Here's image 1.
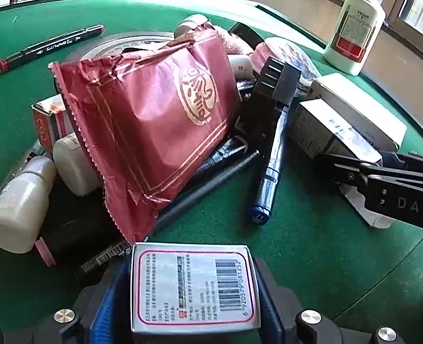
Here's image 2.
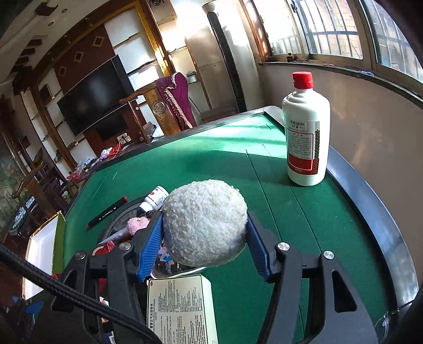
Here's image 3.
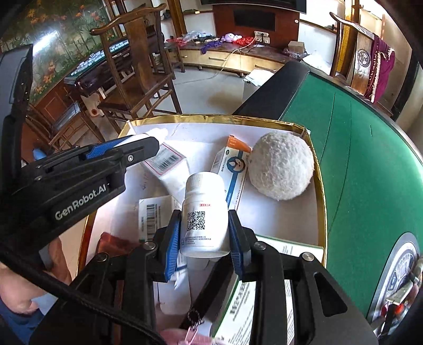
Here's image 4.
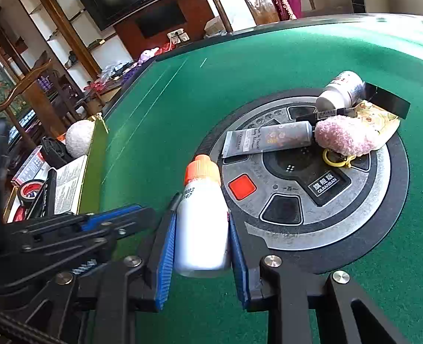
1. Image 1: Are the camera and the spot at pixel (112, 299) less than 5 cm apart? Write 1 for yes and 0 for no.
0
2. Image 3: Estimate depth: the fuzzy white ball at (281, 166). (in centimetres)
Around 12.4 cm.
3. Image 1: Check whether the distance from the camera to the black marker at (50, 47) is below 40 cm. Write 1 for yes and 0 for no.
1
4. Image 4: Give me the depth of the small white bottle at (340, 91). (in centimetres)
Depth: 20.1 cm.
